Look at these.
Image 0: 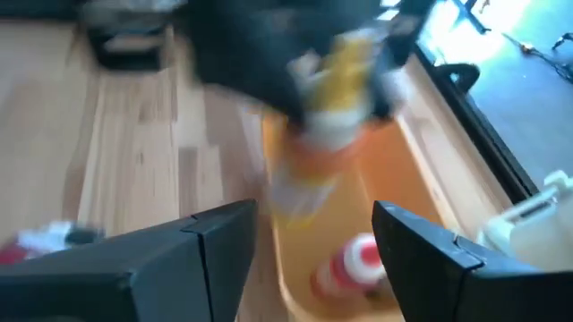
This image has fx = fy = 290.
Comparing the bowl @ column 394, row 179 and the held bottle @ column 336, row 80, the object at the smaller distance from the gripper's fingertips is the held bottle.
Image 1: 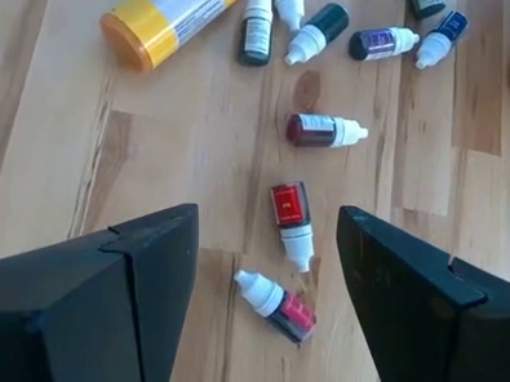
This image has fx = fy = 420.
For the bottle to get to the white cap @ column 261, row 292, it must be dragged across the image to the right.
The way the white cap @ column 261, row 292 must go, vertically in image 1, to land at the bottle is up.
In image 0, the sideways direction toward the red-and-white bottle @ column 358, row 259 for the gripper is right.
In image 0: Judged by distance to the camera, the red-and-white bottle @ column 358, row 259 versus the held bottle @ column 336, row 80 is farther.
